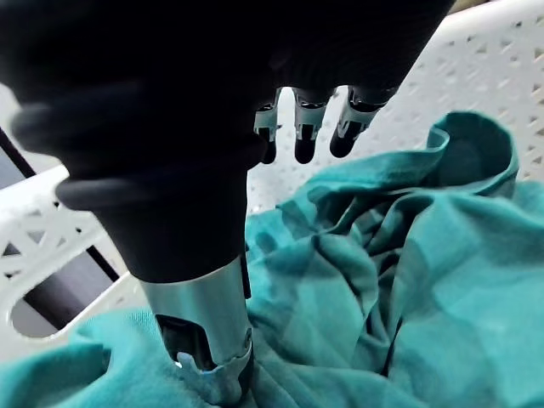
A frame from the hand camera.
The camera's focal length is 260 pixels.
(1) How much distance lies between pixel [358, 53] and the cloth located at [408, 280], point to point?
Solution: 10.1 centimeters
(2) How much distance lies between pixel [446, 391] and pixel [435, 379], point to point?
Solution: 0.5 centimeters
(3) How much distance lies between pixel [139, 250] and pixel [448, 206], point to point?
Solution: 14.1 centimeters
(4) How much distance lies between pixel [229, 240] and pixel [218, 250], point to point?
Solution: 0.4 centimeters
(5) Give the range difference of pixel [446, 391] relative to pixel [229, 240].
Solution: 2.3 centimeters
(6) Could you estimate how far pixel [218, 250] is from the camera?
Solution: 6.3 centimeters
(7) How far is the cloth located at [408, 280] from me, looking through this camera?
Solution: 11.9 centimeters
(8) the camera and pixel [358, 53] more than 10 centimeters apart?
Solution: no
